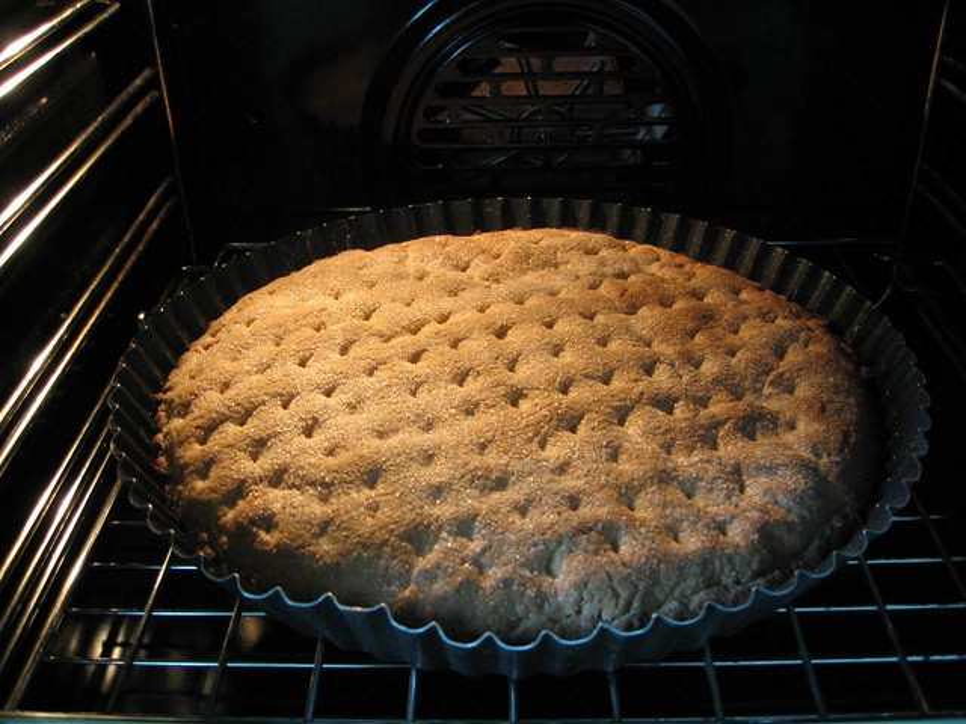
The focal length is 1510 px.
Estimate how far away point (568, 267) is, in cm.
66.3
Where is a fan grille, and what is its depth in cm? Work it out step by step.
Location: (547, 118)
Edges: (405, 124), (679, 115)
Apparent size = √((679 - 405)² + (124 - 115)²) = 274 px
True size ≈ 12.9 cm
Distance = focal length · true size / apparent size = 1510 · 12.9 / 274 = 71.1 cm
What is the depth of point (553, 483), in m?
0.550
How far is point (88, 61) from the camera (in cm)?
65.6
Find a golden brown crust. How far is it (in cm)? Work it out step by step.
Location: (519, 435)
Edges: (163, 429), (870, 435)
Apparent size = √((870 - 163)² + (435 - 429)²) = 707 px
True size ≈ 26.9 cm
Distance = focal length · true size / apparent size = 1510 · 26.9 / 707 = 57.5 cm
